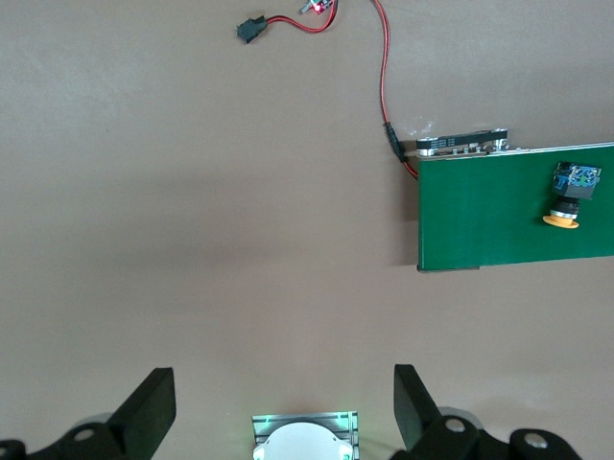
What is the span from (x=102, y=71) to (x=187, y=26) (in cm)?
13.1

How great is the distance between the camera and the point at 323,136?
1.690 feet

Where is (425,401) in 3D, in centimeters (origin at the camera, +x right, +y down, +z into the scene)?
(3.7, 5.4, 11.9)

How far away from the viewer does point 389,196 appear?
0.543 meters

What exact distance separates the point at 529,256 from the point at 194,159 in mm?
479

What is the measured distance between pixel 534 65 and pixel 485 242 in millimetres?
240

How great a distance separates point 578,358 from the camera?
63.6 centimetres

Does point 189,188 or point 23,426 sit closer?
point 189,188

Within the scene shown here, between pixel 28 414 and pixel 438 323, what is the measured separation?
30.23 inches

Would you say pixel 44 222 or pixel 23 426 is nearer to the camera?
pixel 44 222

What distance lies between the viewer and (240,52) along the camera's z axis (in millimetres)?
479

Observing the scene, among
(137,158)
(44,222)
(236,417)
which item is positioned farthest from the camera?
(236,417)

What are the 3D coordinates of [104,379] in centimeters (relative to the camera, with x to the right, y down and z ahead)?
(-37.0, 26.1, 66.2)

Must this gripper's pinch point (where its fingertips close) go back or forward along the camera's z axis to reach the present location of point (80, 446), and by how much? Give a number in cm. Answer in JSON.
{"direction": "back", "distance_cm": 6.6}

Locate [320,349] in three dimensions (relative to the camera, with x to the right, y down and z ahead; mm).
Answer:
(19, 197, 636)

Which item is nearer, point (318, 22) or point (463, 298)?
point (318, 22)

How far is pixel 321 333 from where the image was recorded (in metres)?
0.625

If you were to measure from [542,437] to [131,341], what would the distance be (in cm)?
66.5

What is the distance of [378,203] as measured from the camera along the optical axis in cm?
54.7

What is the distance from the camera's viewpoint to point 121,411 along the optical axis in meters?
0.116

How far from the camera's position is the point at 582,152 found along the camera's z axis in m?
0.453

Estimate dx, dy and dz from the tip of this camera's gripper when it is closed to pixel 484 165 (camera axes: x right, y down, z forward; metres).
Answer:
(0.227, -0.148, 0.294)

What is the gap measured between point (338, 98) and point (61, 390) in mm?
700

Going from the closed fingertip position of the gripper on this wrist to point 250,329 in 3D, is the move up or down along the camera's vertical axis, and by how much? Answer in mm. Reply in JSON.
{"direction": "down", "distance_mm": 97}

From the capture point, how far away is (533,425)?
68.9 centimetres

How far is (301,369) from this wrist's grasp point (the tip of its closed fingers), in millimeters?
517

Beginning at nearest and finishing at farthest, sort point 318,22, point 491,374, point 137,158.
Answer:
point 318,22, point 137,158, point 491,374
